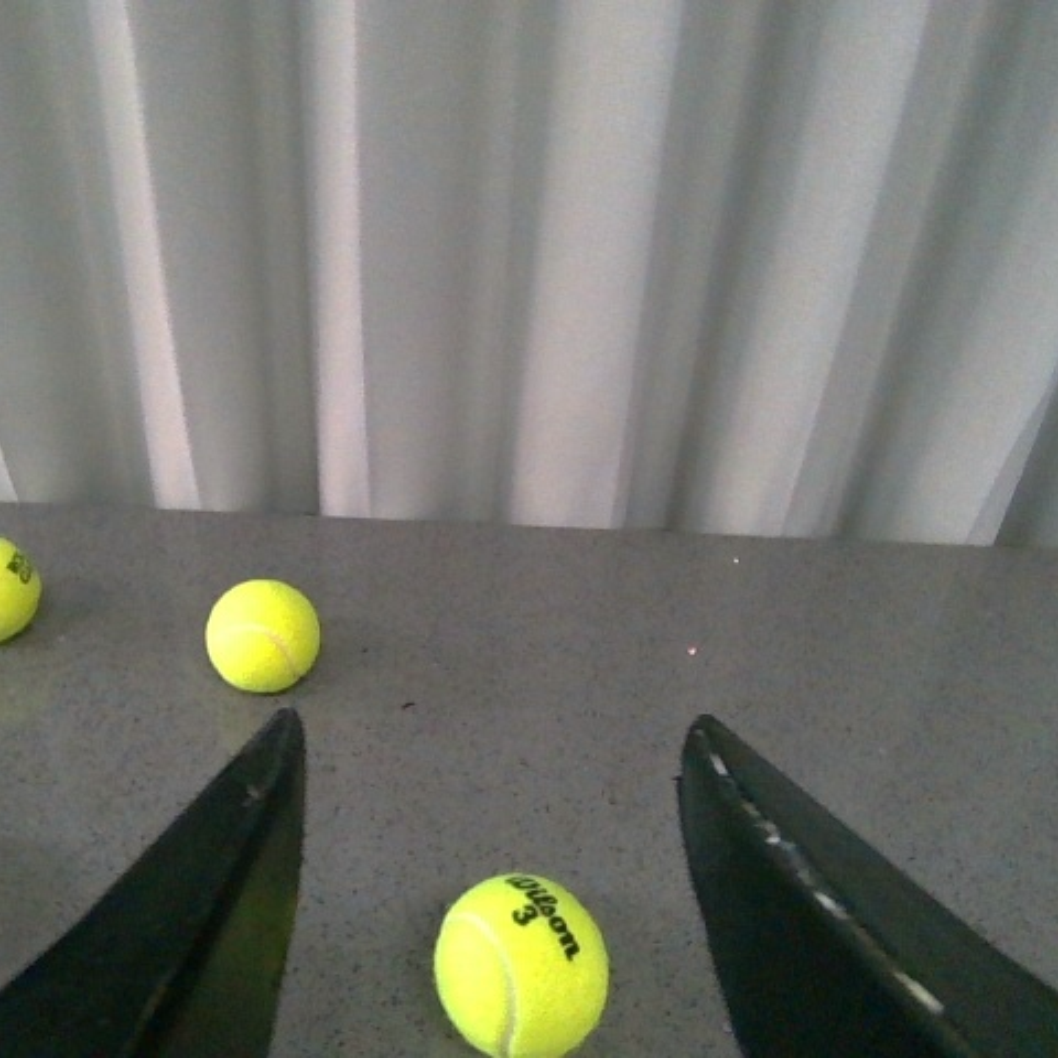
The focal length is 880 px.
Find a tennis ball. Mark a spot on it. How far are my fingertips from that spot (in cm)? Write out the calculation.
Where the fingertips would meet: at (475, 736), depth ≈ 10.0 cm
Tennis ball: at (521, 953), depth ≈ 32.0 cm
Forward = object depth - fingertip depth = 32.0 - 10.0 = 22.0 cm
Right of the fingertips ≈ 3.4 cm
Down from the fingertips ≈ 12.9 cm
Distance = sqrt(forward^2 + right^2 + down^2) = sqrt(22.0^2 + 3.4^2 + 12.9^2) = 25.7 cm
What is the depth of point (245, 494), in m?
0.755
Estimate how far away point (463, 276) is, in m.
0.650
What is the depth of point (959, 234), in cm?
61.5
